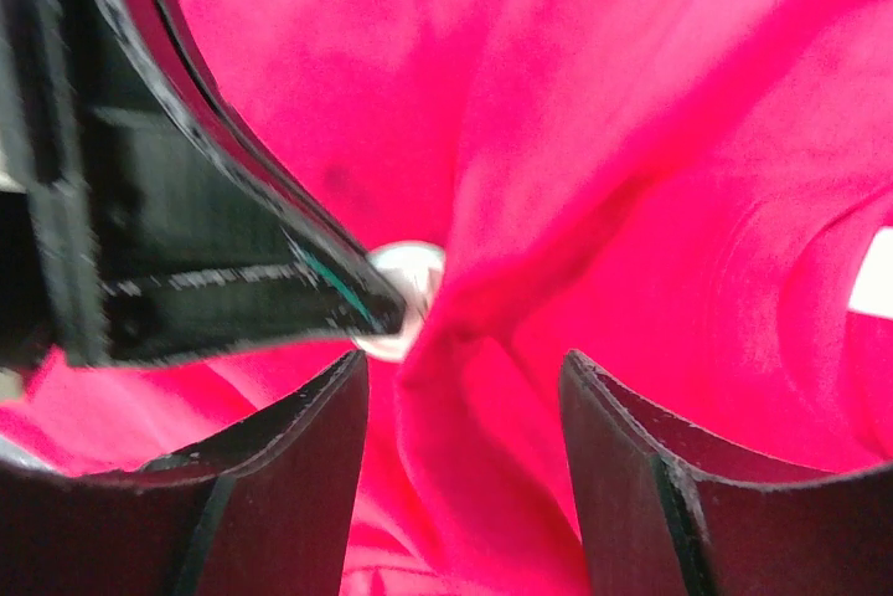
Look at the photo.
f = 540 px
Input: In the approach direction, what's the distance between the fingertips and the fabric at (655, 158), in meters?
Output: That'd be 0.076m.
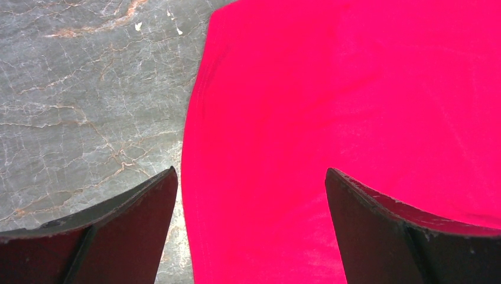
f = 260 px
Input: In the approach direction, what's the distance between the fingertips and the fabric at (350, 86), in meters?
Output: That'd be 0.184m.
